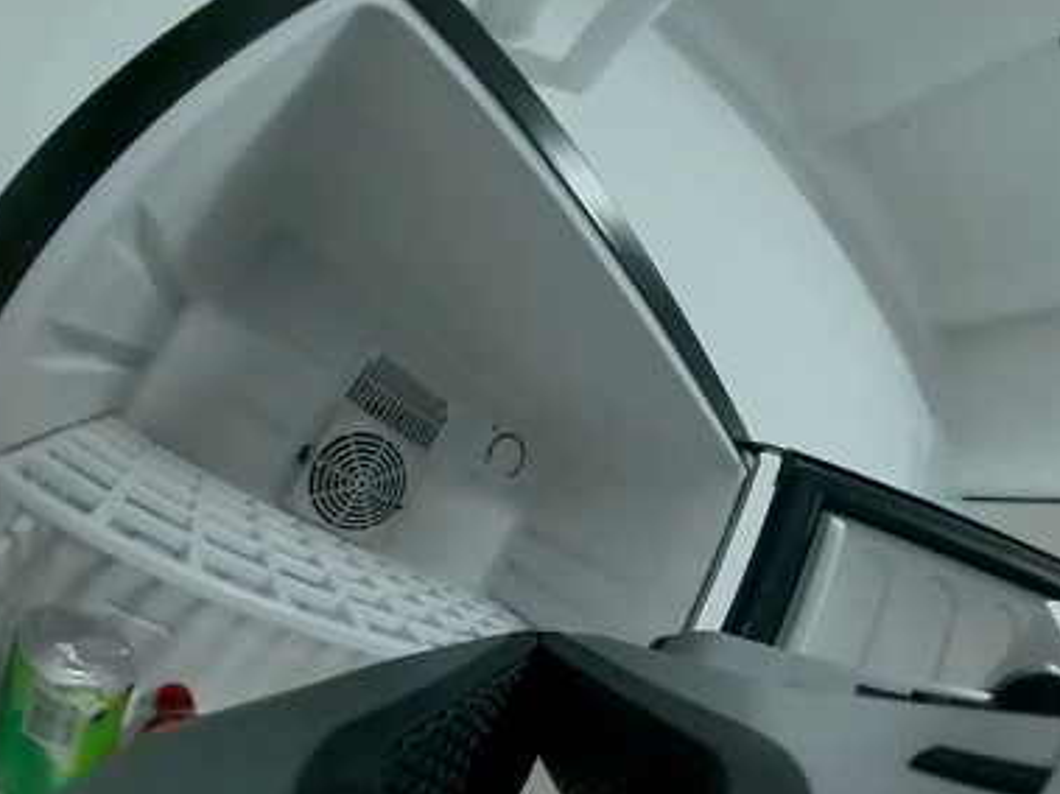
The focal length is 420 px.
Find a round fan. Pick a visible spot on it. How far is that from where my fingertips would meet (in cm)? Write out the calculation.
Where the fingertips would meet: pixel (565, 615), depth ~ 11.0 cm
Round fan: pixel (356, 479), depth ~ 32.6 cm
Forward = object depth - fingertip depth = 32.6 - 11.0 = 21.6 cm
Right of the fingertips ~ -15.4 cm
Down from the fingertips ~ -0.7 cm
Straight-line distance = sqrt(forward**2 + right**2 + down**2) = sqrt(21.6**2 + (-15.4)**2 + (-0.7)**2) = 26.5 cm
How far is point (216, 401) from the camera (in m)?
0.26
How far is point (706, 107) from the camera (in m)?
1.03
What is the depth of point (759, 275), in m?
1.02
